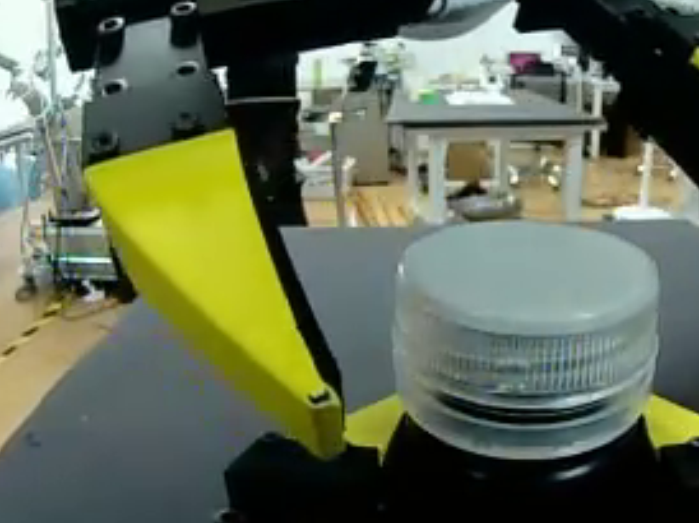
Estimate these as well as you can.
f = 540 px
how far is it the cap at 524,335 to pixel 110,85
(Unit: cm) Looks like 8.1 cm.
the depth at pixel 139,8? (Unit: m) The camera is 0.104 m from pixel 139,8.
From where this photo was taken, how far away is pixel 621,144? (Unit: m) About 4.071 m.
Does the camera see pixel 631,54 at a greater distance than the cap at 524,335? Yes
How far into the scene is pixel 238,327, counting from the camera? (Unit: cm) Looks like 7.0 cm.
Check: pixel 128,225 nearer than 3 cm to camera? No
